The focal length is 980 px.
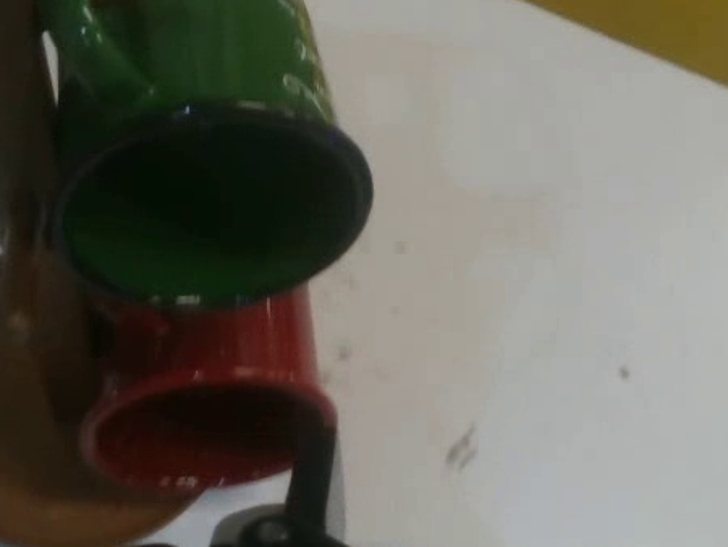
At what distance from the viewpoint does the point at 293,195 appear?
317 mm

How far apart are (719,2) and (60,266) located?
78.3 cm

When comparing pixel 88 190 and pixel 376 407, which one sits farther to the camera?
pixel 376 407

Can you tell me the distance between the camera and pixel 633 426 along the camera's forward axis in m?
0.518

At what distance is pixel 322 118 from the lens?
25.9 centimetres

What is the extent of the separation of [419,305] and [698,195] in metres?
0.199

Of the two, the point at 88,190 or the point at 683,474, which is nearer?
the point at 88,190

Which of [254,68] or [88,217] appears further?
[88,217]

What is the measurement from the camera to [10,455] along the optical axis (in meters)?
0.444

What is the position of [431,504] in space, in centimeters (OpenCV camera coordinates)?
(3.3, 11.3, 48.0)

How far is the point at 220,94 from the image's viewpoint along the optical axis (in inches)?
9.76

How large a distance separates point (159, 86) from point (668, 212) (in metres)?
0.416

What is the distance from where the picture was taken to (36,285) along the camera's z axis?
0.864ft

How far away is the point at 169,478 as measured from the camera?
0.414 m

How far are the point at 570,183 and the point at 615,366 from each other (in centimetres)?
12.0

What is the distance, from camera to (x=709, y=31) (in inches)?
37.77

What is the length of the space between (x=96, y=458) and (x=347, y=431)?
143 millimetres

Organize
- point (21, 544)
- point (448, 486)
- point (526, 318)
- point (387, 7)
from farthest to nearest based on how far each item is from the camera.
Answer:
1. point (387, 7)
2. point (526, 318)
3. point (448, 486)
4. point (21, 544)

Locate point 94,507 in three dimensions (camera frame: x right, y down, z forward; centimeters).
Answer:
(-12.0, 10.5, 44.1)

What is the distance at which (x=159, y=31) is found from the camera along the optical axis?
0.261m

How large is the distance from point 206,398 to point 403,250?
0.154 meters

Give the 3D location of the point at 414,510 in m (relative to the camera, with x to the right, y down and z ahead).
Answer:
(0.025, 0.116, 0.477)

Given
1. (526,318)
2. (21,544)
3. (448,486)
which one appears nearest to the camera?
(21,544)
